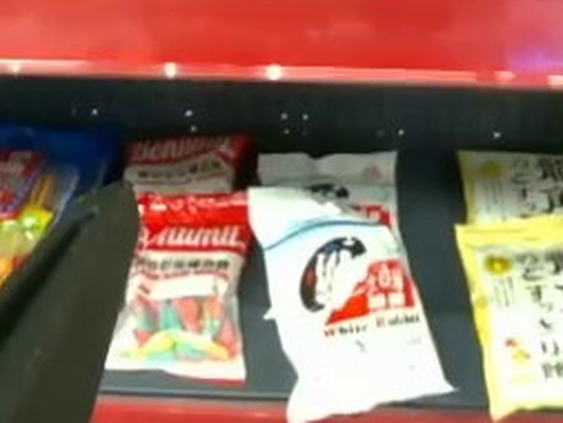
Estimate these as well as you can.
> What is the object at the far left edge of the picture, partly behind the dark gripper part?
A blue bag of sweets
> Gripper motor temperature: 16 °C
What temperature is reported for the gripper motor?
The reported gripper motor temperature is 16 °C.
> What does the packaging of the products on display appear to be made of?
The packaging appears to be made of flexible plastic film.
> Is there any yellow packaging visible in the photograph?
Yes, yellow packaging is visible in the photograph.
> The surface at (23, 190) from the spot near (323, 21), distance in cm? Format: JSON
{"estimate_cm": 42.6}
